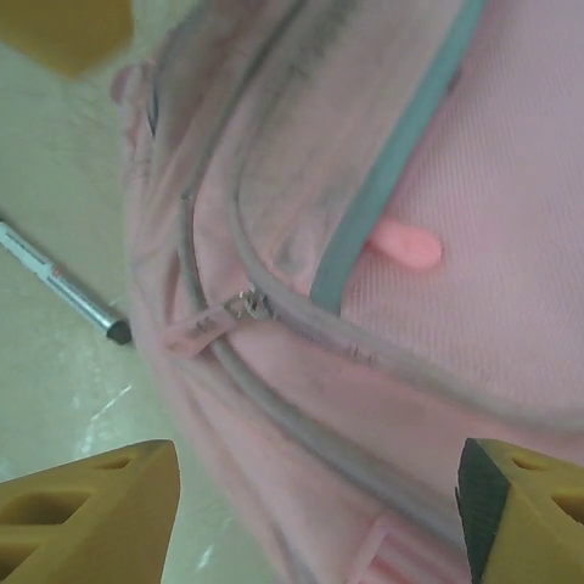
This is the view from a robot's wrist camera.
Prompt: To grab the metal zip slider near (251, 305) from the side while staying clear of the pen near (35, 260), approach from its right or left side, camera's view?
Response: right

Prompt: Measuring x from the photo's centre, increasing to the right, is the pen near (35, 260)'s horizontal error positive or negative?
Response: negative

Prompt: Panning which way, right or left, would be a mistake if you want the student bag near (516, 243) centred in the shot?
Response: left

